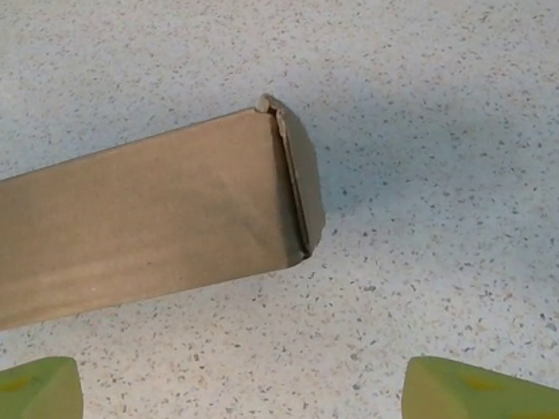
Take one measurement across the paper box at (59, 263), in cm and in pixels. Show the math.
True span ~ 4.5 cm
Endpoints: (39, 170), (71, 315)
Span in the image = sqrt((71 - 39)**2 + (315 - 170)**2) = 148 px
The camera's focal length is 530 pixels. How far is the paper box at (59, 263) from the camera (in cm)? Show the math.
Depth = focal length * true span / span in the image = 530 * 4.5 / 148 = 16.1 cm
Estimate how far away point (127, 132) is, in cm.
47.1
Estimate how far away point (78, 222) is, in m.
0.16
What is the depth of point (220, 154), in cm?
14.2
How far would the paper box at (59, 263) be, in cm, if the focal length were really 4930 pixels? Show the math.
Depth = focal length * true span / span in the image = 4930 * 4.5 / 148 = 149.9 cm
